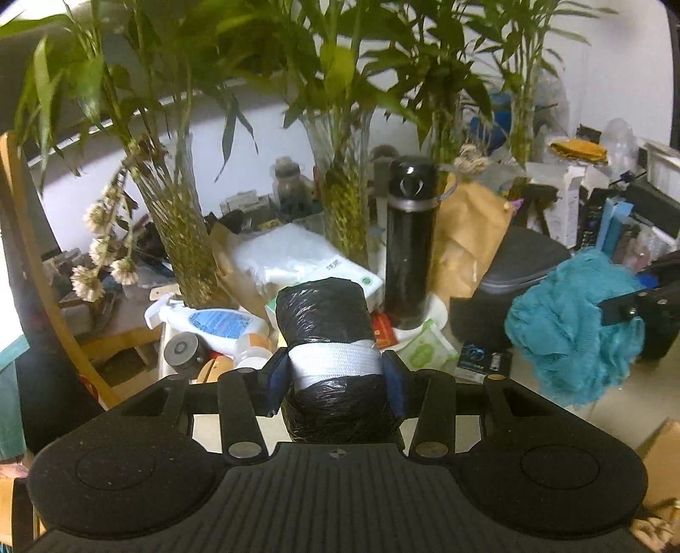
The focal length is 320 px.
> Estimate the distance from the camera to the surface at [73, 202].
73.2 centimeters.
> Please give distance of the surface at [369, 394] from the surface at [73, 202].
110.4 centimeters.
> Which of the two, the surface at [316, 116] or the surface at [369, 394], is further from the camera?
The surface at [316, 116].
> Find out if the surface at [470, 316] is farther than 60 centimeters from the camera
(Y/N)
N.
